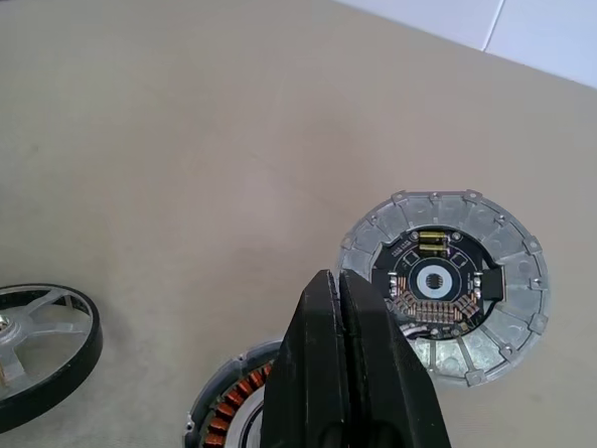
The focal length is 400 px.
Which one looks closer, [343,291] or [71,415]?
[343,291]

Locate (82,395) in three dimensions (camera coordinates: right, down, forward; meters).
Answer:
(-0.101, 0.080, 0.181)

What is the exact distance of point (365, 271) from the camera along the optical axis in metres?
0.188

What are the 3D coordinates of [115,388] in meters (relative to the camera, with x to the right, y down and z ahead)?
(-0.087, 0.078, 0.185)

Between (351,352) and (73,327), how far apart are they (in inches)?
6.95

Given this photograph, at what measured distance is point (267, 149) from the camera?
34.6 cm

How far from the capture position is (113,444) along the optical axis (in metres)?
0.166

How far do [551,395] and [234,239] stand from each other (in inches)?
7.78

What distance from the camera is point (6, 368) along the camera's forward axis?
0.538 feet

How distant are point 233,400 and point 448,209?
12.9 centimetres

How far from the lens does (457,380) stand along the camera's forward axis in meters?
0.157

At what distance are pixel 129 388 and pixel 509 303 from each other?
0.175 metres

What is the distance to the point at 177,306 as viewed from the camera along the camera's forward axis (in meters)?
0.222

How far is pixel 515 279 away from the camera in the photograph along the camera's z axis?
0.166 m

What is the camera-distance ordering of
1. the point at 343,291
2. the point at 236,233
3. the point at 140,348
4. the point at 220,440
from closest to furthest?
the point at 343,291 → the point at 220,440 → the point at 140,348 → the point at 236,233

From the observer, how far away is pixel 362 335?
0.072 metres

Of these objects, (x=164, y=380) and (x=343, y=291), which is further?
(x=164, y=380)

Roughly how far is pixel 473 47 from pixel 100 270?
0.548m

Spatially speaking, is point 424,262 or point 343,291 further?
point 424,262

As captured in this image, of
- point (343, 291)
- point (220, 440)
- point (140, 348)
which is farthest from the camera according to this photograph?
point (140, 348)

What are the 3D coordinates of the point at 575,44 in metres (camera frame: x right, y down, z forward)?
(0.329, -0.213, 0.470)

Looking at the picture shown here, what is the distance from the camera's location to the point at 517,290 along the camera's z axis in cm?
16.4

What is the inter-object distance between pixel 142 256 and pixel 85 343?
3.12 inches
